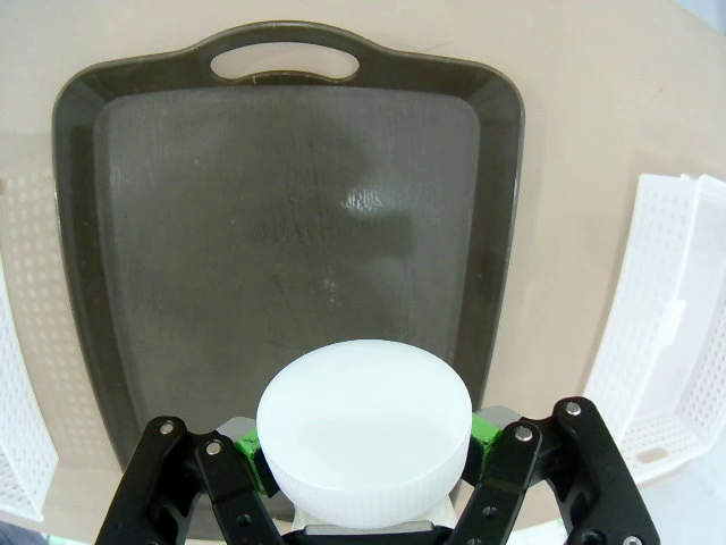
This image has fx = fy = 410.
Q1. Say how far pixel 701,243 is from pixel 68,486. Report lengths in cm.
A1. 70.1 cm

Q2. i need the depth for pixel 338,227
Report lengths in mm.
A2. 259 mm

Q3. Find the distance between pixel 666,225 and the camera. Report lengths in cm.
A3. 25.1 cm

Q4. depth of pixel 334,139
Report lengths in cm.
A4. 24.0 cm

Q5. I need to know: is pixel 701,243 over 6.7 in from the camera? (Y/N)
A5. Y

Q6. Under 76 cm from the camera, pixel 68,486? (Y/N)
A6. Y

